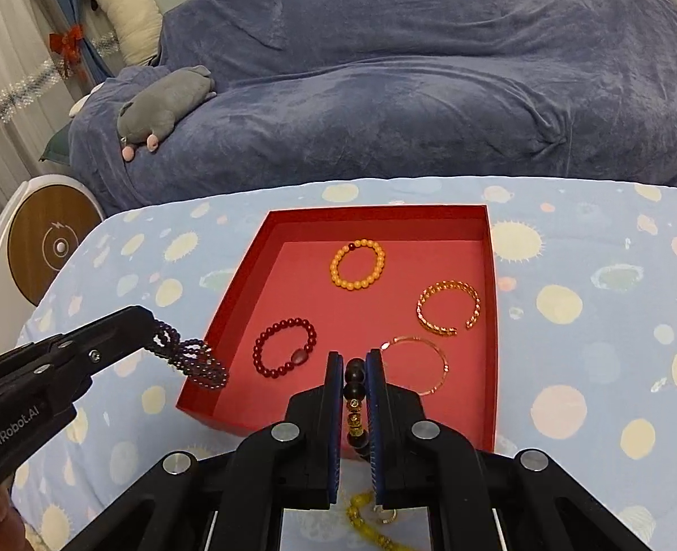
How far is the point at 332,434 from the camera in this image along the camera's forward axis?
0.254ft

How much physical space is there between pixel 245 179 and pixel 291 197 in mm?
535

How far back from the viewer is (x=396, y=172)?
871mm

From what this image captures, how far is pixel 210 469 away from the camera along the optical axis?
6.7cm

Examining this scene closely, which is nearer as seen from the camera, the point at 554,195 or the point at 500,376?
the point at 500,376

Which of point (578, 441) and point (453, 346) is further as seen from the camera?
point (453, 346)

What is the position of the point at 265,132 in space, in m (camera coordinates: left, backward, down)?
(0.203, -0.897, -0.390)

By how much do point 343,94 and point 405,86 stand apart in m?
0.168

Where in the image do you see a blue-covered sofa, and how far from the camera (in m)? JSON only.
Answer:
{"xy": [410, 66], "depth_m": 0.893}

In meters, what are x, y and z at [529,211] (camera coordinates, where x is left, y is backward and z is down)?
(-0.228, -0.372, -0.078)

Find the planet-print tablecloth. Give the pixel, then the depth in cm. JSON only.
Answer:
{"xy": [636, 327], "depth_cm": 23.8}

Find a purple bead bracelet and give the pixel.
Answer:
[195, 361]

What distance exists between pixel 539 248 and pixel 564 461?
0.223 m

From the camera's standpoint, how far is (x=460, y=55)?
926 millimetres

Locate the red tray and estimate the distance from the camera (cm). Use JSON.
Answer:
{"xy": [492, 327], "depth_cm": 25.4}

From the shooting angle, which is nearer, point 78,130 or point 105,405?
point 105,405

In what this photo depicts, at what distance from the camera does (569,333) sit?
0.260 metres

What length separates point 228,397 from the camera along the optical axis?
30.4 centimetres

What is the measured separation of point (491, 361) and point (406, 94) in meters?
0.764

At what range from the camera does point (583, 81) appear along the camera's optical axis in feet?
2.195

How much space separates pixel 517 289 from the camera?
30.7cm
